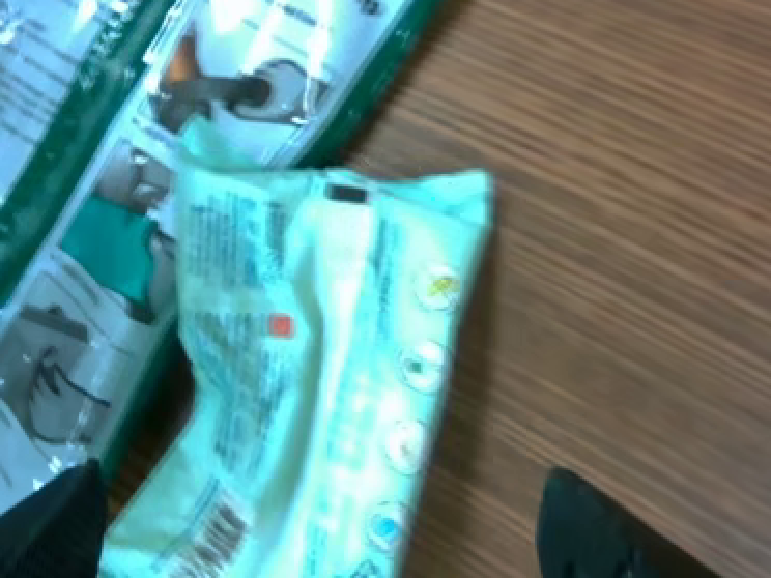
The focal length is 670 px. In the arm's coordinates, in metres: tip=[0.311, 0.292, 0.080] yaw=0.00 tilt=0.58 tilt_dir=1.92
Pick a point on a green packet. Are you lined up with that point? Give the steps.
Green packet: pixel (183, 3)
Going straight down, the gripper lands at: (382, 433)
Gap right in the picture ≈ -0.060 m
Gap up in the picture ≈ 0.118 m
Picture right, in the arm's axes = (cos(yaw), sin(yaw)) = (cos(0.00), sin(0.00)) = (1.000, 0.000)
Picture up, in the arm's axes = (-sin(yaw), cos(yaw)) = (0.000, 1.000)
Move = gap right · picture right + gap up · picture up = -0.060 · (1.000, 0.000) + 0.118 · (0.000, 1.000) = (-0.060, 0.118) m
Target = tip + move = (0.311, 0.292) + (-0.060, 0.118) = (0.251, 0.410) m
Length of the move = √((-0.060)² + 0.118²) = 0.132 m
Lined up (within 0.02 m)? 0.132 ≥ 0.02, so no
